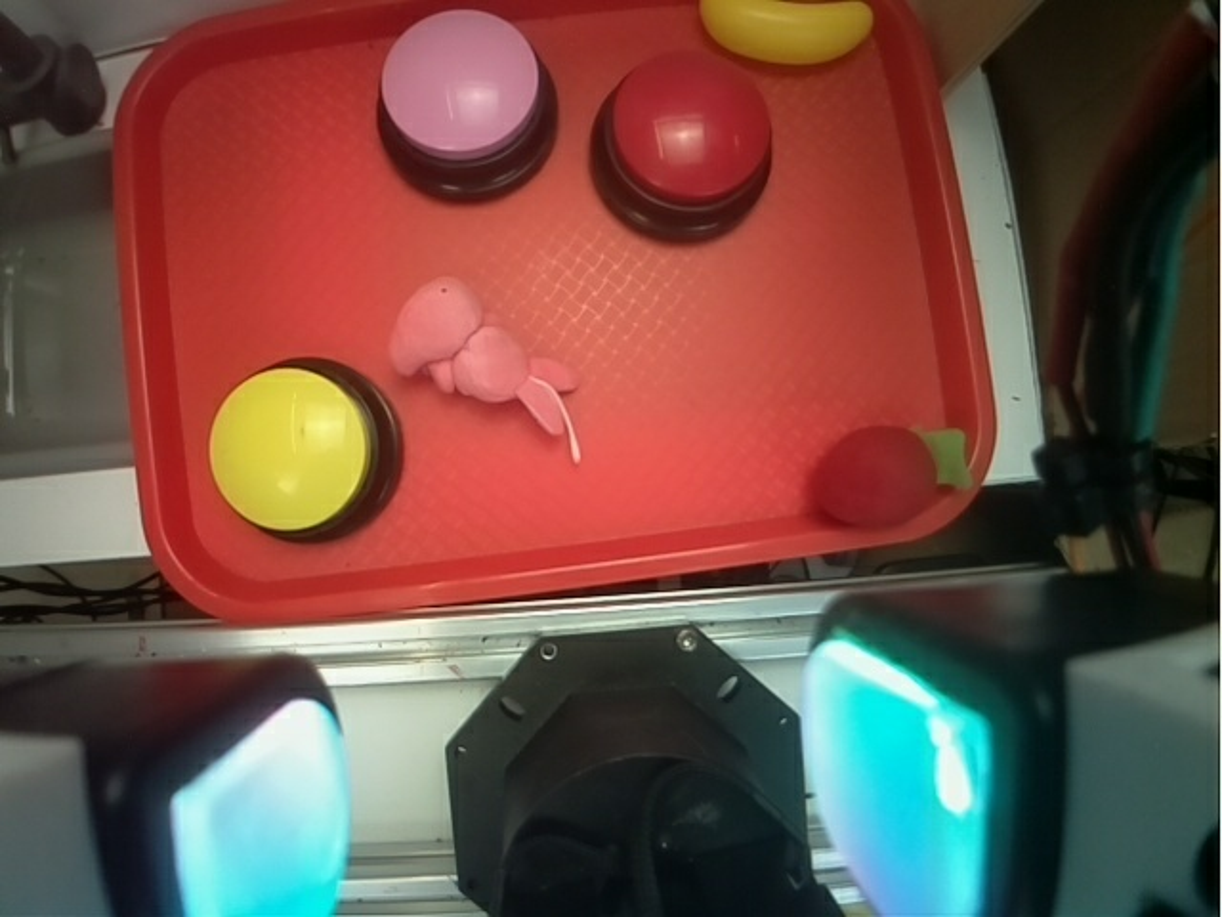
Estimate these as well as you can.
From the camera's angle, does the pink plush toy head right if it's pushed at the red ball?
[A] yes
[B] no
[A]
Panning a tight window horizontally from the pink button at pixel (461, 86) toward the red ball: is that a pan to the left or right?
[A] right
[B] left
[A]
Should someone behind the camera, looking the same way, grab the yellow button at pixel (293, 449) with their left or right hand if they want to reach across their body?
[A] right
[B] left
[A]
